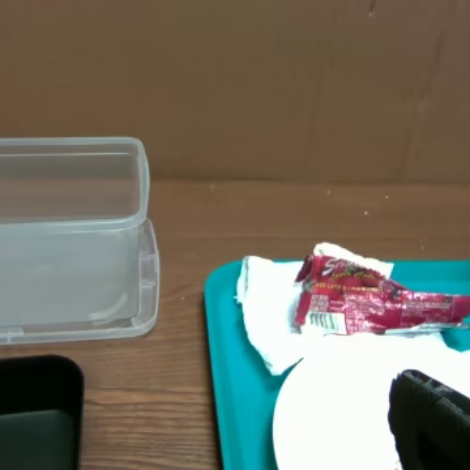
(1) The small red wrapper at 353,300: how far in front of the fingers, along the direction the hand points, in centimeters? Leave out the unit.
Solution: 21.0
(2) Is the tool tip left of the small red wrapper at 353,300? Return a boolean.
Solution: True
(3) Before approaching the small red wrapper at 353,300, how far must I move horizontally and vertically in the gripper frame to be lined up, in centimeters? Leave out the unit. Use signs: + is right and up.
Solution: (13.0, -12.3)
